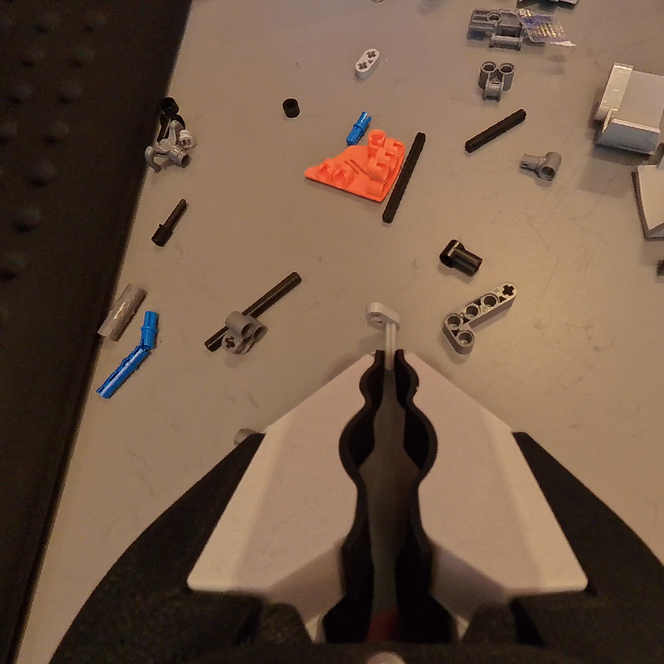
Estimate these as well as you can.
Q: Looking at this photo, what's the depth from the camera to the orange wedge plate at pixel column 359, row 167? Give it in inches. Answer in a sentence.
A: The range from the camera to the orange wedge plate at pixel column 359, row 167 is 7.8in.
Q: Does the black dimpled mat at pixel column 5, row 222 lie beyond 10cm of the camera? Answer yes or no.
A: Yes.
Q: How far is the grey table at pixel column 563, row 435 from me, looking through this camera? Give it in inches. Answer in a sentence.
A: Seen from the camera, the grey table at pixel column 563, row 435 lies at a depth of 5.3in.
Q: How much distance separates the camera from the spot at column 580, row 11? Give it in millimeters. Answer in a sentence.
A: The spot at column 580, row 11 lies at roughly 214mm from the camera.
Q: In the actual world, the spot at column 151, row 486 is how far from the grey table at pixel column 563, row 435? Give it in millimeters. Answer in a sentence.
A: The distance separating the spot at column 151, row 486 and the grey table at pixel column 563, row 435 is roughly 153mm.
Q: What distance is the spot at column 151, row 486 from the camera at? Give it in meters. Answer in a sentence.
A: The camera is separated from the spot at column 151, row 486 by 0.158m.
